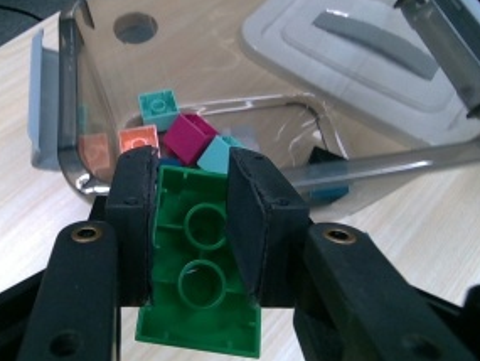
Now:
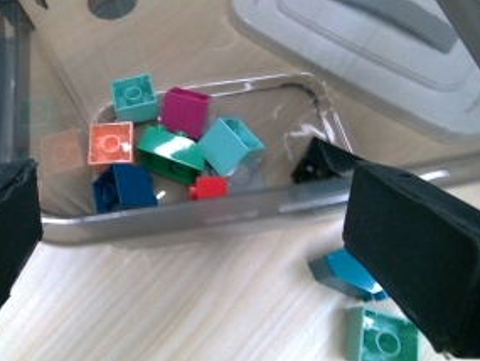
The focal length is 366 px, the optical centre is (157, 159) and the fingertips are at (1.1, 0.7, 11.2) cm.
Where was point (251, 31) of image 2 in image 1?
[259, 57]
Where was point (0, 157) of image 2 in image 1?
[63, 141]
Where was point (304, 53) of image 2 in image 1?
[305, 76]
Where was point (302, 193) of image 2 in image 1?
[312, 171]
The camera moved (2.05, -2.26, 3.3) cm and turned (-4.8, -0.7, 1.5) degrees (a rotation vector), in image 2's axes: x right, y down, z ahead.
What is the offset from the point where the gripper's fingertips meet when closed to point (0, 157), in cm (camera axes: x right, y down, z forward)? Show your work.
Match in image 1: (63, 141)
Lens distortion: small
Corrected for the turn = (63, 141) rotated by (4.8, 0.7, -1.5) degrees = (66, 113)
Shift in x = 66 - 0 = 66 px
Pixels from centre = 66 - 157 = -91 px
Depth = (focal length × move right - pixels from centre × move ahead) / shift = (366 × 2.05 - (-91) × 3.3) / 66 = (750.3 - (-300.3)) / 66 = 1050.6 / 66 = 15.9 cm
Right of the camera = (x - centre x) × depth / focal length = (0 - 157) × 15.9 / 366 = -6.8 cm
Down from the camera = (y - centre y) × depth / focal length = (157 - 159) × 15.9 / 366 = -0.1 cm
From the fingertips = (right, down, depth) - fingertips = (-6.8, -0.1, 15.9) - (1.1, 0.7, 11.2) = (-7.9, -0.8, 4.7) cm
If I closed now, would that point be between the fingertips? no
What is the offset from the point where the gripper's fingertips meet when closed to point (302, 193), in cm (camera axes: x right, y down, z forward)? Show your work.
Match in image 1: (312, 171)
Lens distortion: small
Corrected for the turn = (312, 171) rotated by (4.8, 0.7, -1.5) degrees = (317, 136)
Shift in y = 136 - 193 = -57 px
Pixels from centre = 136 - 159 = -23 px
Depth = (focal length × move down - pixels from centre × move ahead) / shift = (366 × (-2.26) - (-23) × 3.3) / (-57) = (-827.16 - (-75.9)) / (-57) = -751.26 / (-57) = 13.2 cm
Right of the camera = (x - centre x) × depth / focal length = (302 - 157) × 13.2 / 366 = 5.2 cm
Down from the camera = (y - centre y) × depth / focal length = (193 - 159) × 13.2 / 366 = 1.2 cm
From the fingertips = (right, down, depth) - fingertips = (5.2, 1.2, 13.2) - (1.1, 0.7, 11.2) = (4.1, 0.5, 2.0) cm
If I closed now, would that point be between the fingertips? no
